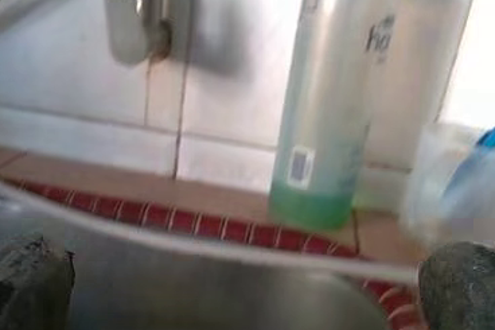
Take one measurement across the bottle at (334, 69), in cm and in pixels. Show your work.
Real size ~ 5.9 cm
Edges: (292, 61), (381, 79)
Size in pixels = sqrt((381 - 292)**2 + (79 - 61)**2) = 91 px
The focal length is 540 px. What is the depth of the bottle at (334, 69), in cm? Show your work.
Depth = focal length * real size / size in pixels = 540 * 5.9 / 91 = 35.0 cm
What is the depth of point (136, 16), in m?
0.351
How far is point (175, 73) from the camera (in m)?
0.431
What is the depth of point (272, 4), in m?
0.399
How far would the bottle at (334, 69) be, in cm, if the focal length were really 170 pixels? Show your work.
Depth = focal length * real size / size in pixels = 170 * 5.9 / 91 = 11.0 cm
